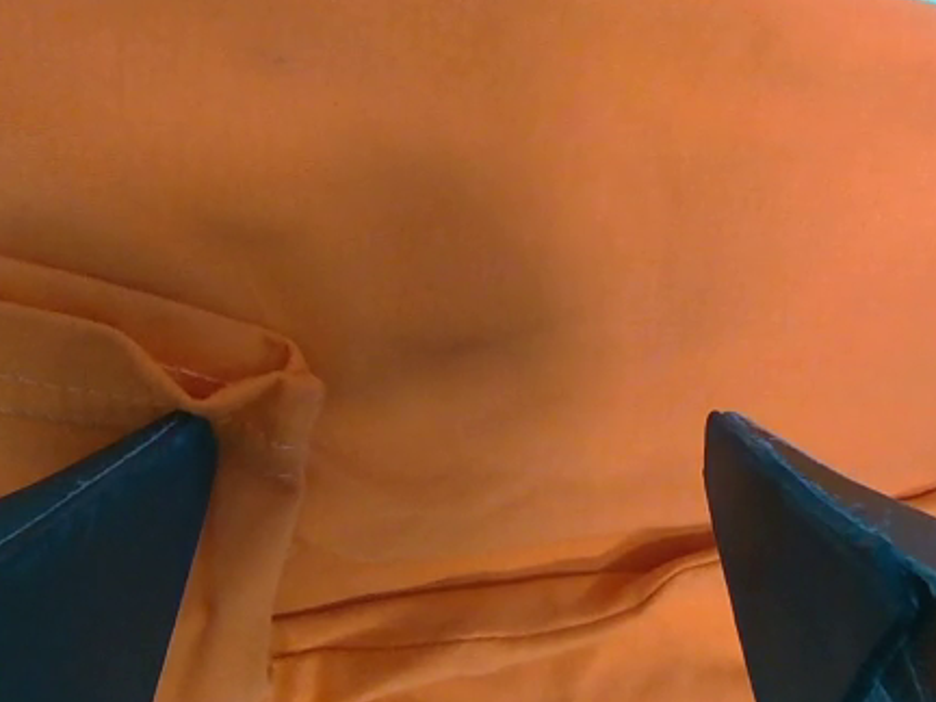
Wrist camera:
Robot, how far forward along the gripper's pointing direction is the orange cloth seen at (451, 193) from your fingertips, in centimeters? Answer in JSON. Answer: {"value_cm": 3.8}
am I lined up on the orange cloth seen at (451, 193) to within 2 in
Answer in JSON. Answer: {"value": true}
